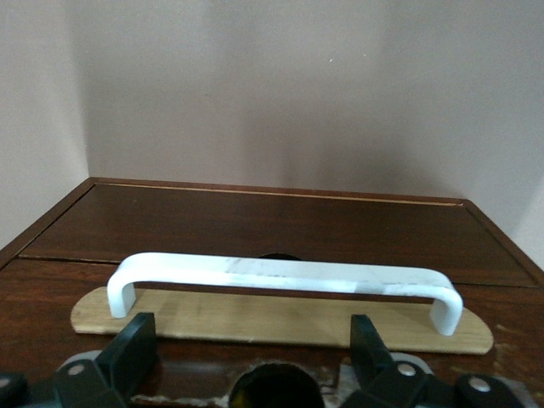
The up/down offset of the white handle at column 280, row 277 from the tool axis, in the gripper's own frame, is 3.3 centimetres up.
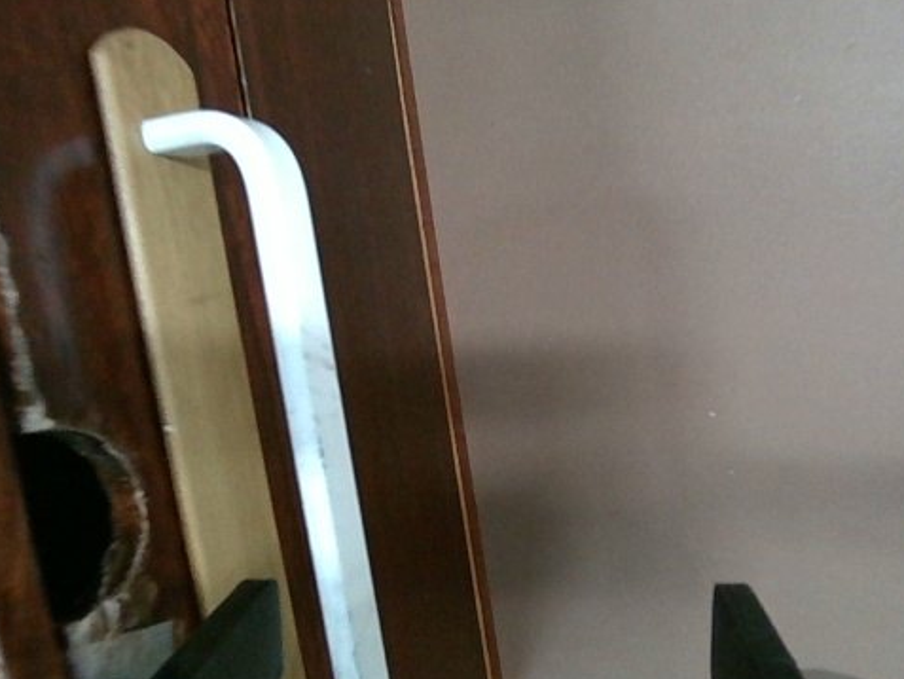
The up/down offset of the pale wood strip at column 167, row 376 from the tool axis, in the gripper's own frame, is 5.5 centimetres up.
